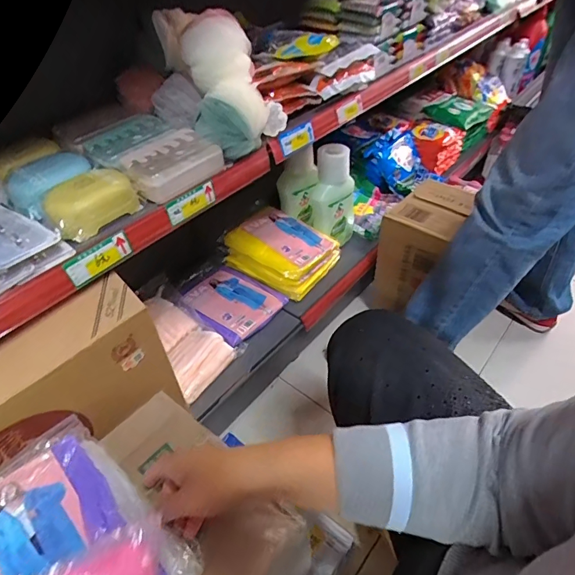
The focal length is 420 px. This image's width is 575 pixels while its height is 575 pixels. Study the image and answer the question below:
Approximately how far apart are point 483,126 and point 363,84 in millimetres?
849

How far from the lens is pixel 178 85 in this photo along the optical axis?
68.3 cm

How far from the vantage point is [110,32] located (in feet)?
2.468

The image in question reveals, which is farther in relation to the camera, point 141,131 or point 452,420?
point 141,131

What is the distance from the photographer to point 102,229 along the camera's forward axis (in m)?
0.568

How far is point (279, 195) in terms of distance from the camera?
3.529 ft

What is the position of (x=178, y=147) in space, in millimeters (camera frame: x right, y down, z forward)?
(-164, -210, 639)

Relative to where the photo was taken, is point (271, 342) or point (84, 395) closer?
point (84, 395)

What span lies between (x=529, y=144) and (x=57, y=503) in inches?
31.54

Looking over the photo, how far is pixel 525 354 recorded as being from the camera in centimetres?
110.4

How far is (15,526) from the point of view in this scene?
387 mm

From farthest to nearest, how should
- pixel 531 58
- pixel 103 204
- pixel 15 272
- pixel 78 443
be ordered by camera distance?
pixel 531 58, pixel 103 204, pixel 15 272, pixel 78 443

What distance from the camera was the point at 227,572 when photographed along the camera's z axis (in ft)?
1.292

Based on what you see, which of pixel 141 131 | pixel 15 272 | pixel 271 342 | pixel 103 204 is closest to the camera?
pixel 15 272

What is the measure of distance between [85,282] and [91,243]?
51 mm

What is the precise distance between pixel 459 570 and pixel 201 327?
0.660 metres

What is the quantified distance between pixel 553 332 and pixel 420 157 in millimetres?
607

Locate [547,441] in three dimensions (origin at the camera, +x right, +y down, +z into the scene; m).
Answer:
(0.178, 0.105, 0.288)

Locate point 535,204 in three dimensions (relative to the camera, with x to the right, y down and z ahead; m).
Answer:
(0.404, -0.134, 0.691)

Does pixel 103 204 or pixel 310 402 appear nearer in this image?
pixel 103 204

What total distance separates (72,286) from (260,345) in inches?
17.24

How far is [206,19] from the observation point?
63.1 cm

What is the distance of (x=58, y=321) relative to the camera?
546 millimetres
